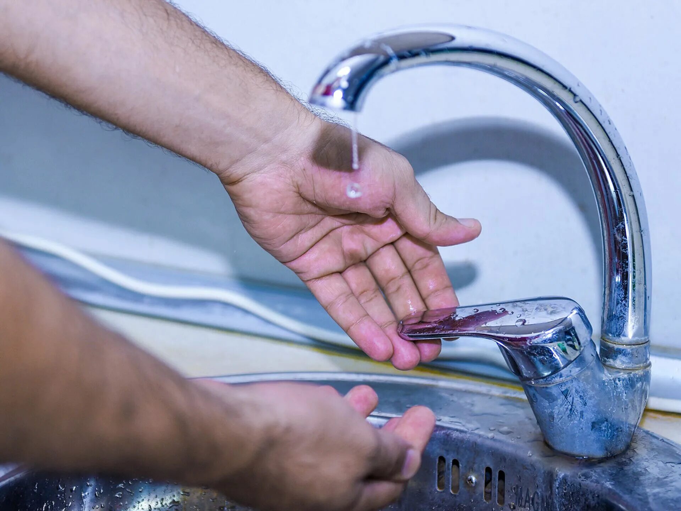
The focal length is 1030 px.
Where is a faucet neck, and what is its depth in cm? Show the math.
Pixel: (569, 116)
Edge pixels: (395, 31), (648, 265)
Apparent size = √((648 − 395)² + (265 − 31)²) = 345 px
Actual size ≈ 17.9 cm
Distance = focal length × actual size ÷ apparent size = 1030 × 17.9 ÷ 345 = 53.4 cm
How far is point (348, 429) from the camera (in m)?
0.53
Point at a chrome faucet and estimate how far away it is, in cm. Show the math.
Pixel: (544, 325)
Edge pixels: (446, 29), (626, 445)
Apparent size = √((626 − 446)² + (445 − 29)²) = 453 px
Actual size ≈ 25.2 cm
Distance = focal length × actual size ÷ apparent size = 1030 × 25.2 ÷ 453 = 57.3 cm
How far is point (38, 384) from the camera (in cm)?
43.6
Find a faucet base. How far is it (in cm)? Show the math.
Pixel: (590, 407)
Edge pixels: (535, 417), (647, 395)
Apparent size = √((647 − 535)² + (417 − 395)²) = 114 px
Actual size ≈ 6.6 cm
Distance = focal length × actual size ÷ apparent size = 1030 × 6.6 ÷ 114 = 59.6 cm
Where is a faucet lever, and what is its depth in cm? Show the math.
Pixel: (513, 330)
Edge pixels: (402, 321), (590, 339)
Apparent size = √((590 − 402)² + (339 − 321)²) = 189 px
Actual size ≈ 10.6 cm
Distance = focal length × actual size ÷ apparent size = 1030 × 10.6 ÷ 189 = 57.8 cm
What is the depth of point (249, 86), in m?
0.67
